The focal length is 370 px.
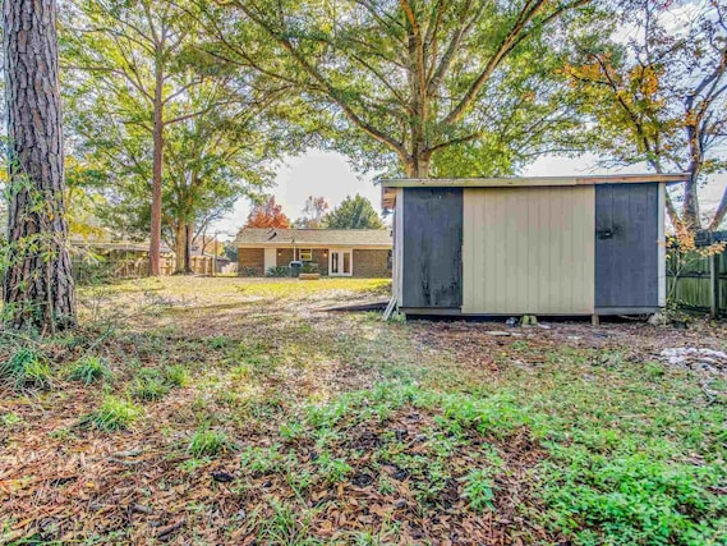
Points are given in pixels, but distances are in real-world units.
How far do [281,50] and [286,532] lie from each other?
30.3 ft

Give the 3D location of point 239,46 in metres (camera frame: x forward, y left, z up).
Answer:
(8.04, 2.69, 4.92)

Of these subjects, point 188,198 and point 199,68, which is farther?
point 188,198

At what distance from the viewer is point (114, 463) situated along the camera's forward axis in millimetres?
1824

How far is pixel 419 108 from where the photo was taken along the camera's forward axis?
9.47 m

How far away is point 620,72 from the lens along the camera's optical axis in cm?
848

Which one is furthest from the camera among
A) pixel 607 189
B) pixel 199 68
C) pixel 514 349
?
pixel 199 68

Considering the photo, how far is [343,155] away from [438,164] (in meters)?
3.25

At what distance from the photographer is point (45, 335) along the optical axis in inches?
120

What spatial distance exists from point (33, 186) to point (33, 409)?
1848mm

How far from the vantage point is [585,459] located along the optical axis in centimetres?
183

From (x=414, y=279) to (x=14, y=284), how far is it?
470 centimetres

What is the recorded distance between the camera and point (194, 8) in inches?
306

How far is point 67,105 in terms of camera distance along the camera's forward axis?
49.0 ft

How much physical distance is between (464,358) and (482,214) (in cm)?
281

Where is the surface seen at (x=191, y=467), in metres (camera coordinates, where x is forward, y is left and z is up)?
(1.79, 0.83, -0.94)

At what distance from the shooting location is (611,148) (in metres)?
9.78

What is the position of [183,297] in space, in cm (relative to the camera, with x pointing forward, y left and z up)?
(841, 409, -55)

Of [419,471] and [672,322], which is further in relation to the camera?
[672,322]

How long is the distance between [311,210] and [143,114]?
1239 inches

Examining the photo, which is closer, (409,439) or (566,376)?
(409,439)

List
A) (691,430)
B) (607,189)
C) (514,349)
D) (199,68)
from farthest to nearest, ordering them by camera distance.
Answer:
(199,68) → (607,189) → (514,349) → (691,430)

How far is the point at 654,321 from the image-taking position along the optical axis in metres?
5.66
